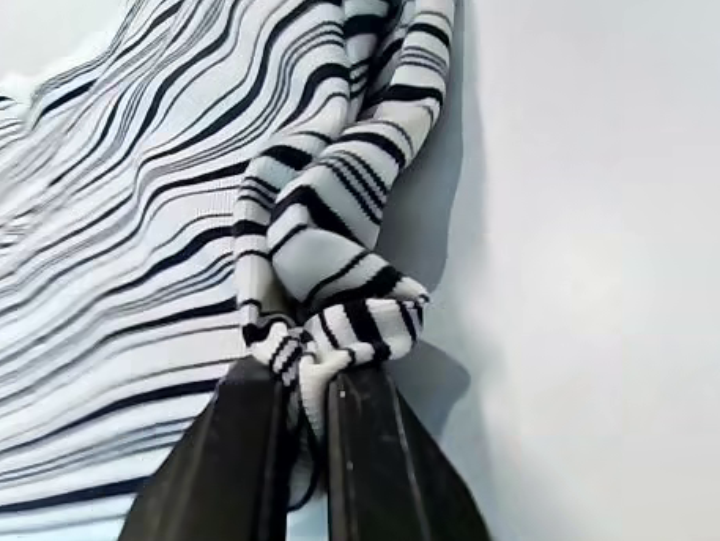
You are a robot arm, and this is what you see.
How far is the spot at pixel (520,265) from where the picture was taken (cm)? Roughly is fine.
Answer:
About 10 cm.
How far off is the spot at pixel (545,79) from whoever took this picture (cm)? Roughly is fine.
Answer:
About 12 cm.
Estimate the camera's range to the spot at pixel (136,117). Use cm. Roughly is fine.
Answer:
About 21 cm.
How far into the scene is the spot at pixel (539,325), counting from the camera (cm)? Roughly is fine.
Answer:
About 9 cm.
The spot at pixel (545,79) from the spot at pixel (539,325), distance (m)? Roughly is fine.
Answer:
About 0.06 m.
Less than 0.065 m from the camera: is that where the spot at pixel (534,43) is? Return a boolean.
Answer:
False
